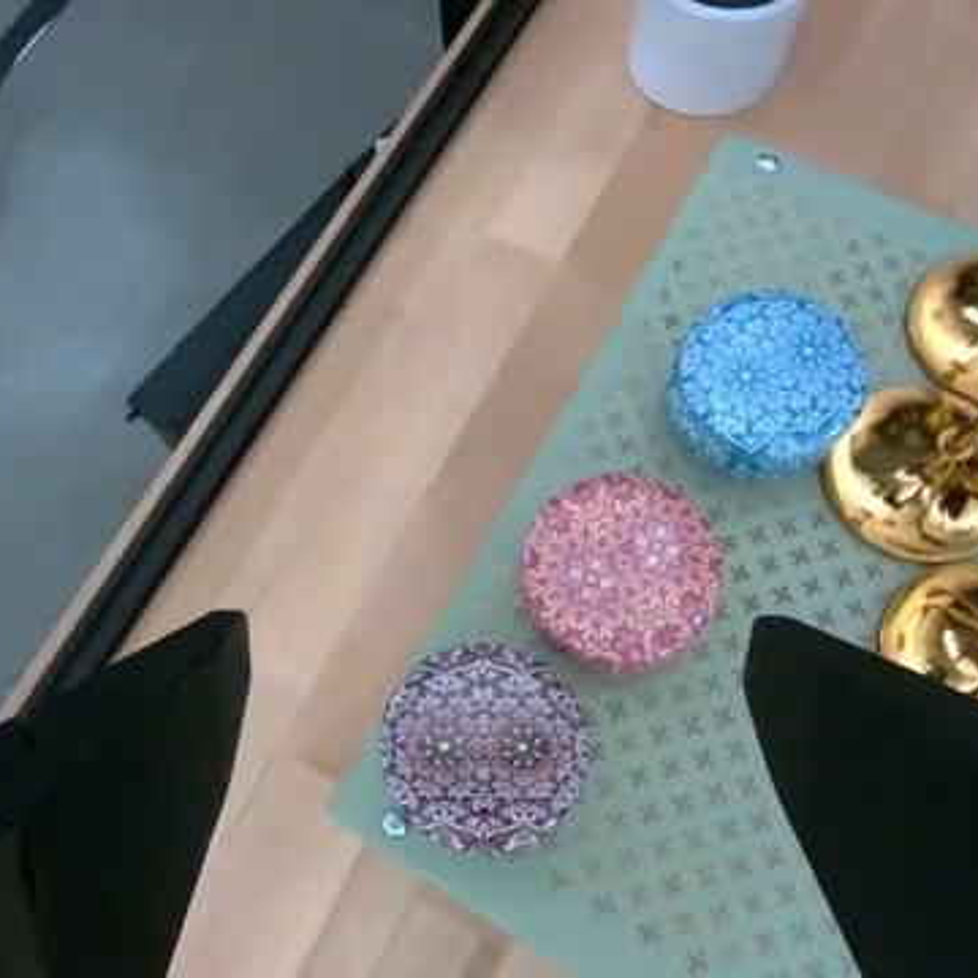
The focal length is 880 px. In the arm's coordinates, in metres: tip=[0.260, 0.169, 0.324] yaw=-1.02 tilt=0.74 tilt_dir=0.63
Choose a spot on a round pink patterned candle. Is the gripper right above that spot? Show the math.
Round pink patterned candle: pixel (626, 560)
Spot straight below the gripper: (490, 769)
Gap right in the picture ~ 0.045 m
Gap up in the picture ~ 0.062 m
Picture right, in the arm's axes = (cos(yaw), sin(yaw)) = (cos(-1.02), sin(-1.02)) = (0.523, -0.852)
Picture up, in the arm's axes = (-sin(yaw), cos(yaw)) = (0.852, 0.523)
Move = gap right * picture right + gap up * picture up = 0.045 * (0.523, -0.852) + 0.062 * (0.852, 0.523) = (0.076, -0.006) m
Target = tip + move = (0.260, 0.169) + (0.076, -0.006) = (0.336, 0.163) m
Distance to move = sqrt(0.076**2 + (-0.006)**2) = 0.076 m
Lined up (within 0.02 m)? 0.076 >= 0.02, so no
